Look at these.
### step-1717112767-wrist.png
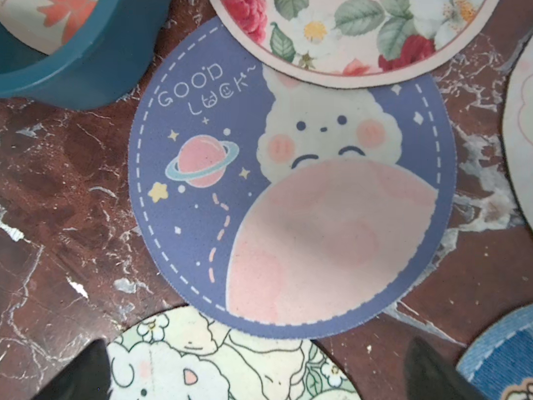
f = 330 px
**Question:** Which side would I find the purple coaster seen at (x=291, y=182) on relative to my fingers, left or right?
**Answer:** right

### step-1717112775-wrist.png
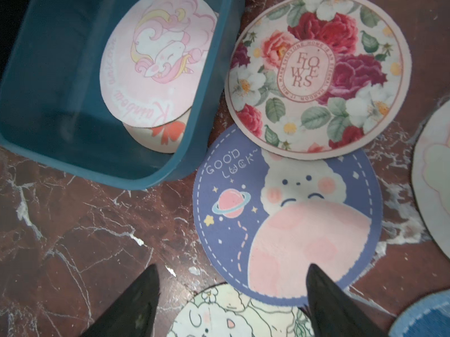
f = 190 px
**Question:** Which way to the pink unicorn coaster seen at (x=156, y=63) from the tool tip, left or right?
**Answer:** left

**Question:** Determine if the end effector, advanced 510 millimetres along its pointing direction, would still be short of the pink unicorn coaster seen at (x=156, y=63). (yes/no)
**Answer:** no

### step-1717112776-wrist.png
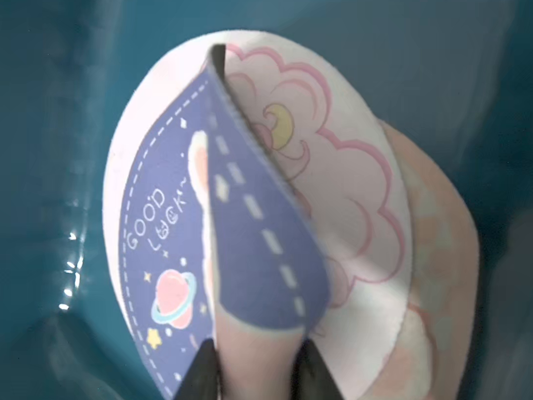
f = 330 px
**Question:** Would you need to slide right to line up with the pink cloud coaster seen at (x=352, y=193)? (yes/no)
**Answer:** yes

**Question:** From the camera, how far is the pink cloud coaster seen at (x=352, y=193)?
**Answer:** about 128 millimetres

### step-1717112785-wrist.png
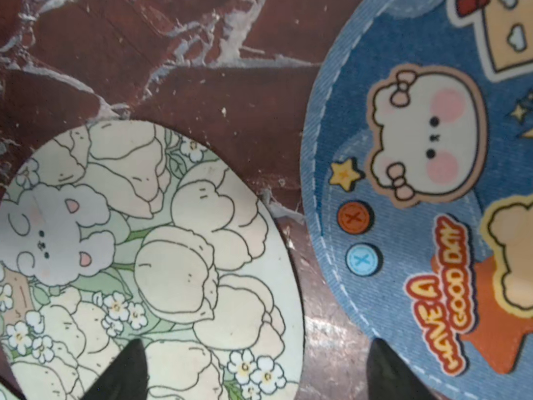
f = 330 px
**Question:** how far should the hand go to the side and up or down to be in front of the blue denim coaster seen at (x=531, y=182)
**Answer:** 103 millimetres to the right, 28 millimetres up

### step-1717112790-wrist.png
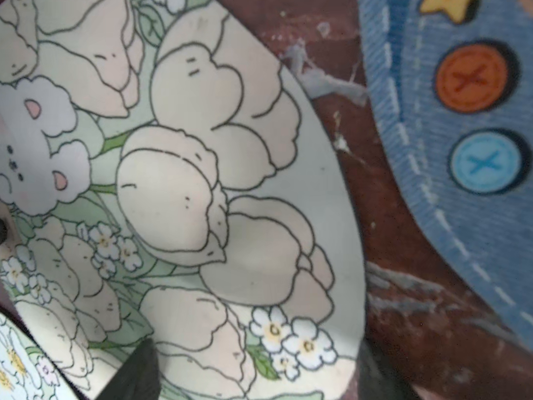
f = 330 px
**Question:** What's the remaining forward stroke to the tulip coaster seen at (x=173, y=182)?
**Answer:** about 32 millimetres

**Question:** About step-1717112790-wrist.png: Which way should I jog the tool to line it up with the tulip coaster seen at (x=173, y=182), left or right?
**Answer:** left

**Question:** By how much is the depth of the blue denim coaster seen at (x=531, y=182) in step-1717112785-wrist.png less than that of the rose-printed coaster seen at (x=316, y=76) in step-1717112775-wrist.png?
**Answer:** 74 millimetres

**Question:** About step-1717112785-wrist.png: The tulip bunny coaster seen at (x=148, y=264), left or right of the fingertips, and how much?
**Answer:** 54 millimetres to the left

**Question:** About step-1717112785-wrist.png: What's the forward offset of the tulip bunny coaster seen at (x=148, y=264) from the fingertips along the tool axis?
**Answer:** about 65 millimetres

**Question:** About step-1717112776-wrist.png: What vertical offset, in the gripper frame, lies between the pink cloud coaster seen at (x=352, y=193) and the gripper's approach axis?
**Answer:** 22 millimetres up

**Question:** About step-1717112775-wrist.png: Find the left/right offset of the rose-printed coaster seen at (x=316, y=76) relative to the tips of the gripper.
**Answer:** 88 millimetres to the right

